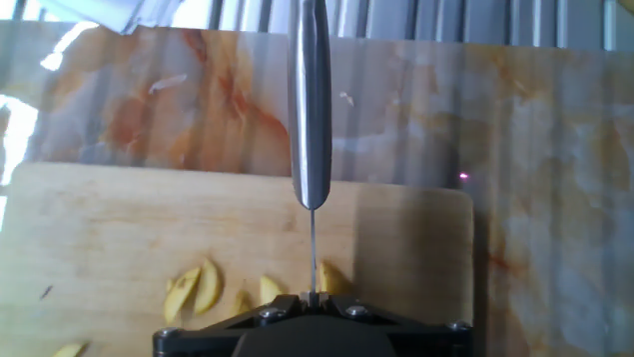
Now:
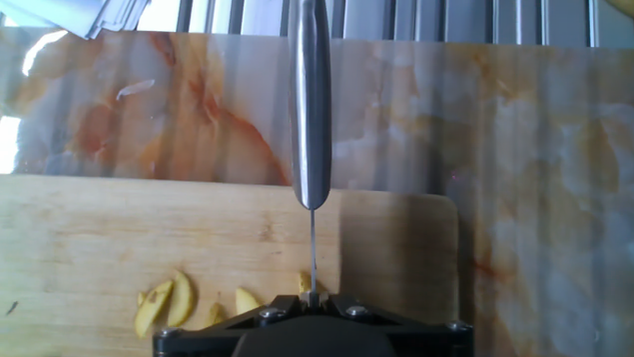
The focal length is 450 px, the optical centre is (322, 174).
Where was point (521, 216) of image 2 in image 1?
[535, 212]
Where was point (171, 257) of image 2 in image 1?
[200, 244]
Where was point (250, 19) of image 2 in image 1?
[278, 18]
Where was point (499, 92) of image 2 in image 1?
[516, 92]
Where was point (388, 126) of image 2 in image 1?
[408, 123]
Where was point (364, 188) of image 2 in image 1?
[384, 182]
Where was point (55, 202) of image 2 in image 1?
[91, 190]
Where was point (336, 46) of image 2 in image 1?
[360, 45]
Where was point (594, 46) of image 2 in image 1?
[610, 49]
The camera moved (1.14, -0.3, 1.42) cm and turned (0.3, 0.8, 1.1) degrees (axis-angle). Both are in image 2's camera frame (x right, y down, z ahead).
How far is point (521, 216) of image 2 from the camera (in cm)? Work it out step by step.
Same point in image 1: (535, 212)
Lens distortion: small
Without the rotation = (535, 212) rotated by (-0.3, -0.8, -1.1) degrees = (528, 210)
Shift in x = 528 - 521 = 7 px, too small to triangulate
Depth ~ 33.2 cm
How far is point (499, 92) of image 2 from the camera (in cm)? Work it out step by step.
Same point in image 1: (516, 92)
Lens distortion: small
Without the rotation = (516, 92) rotated by (-0.3, -0.8, -1.1) degrees = (507, 91)
Shift in x = 507 - 499 = 8 px, too small to triangulate
Depth ~ 34.8 cm
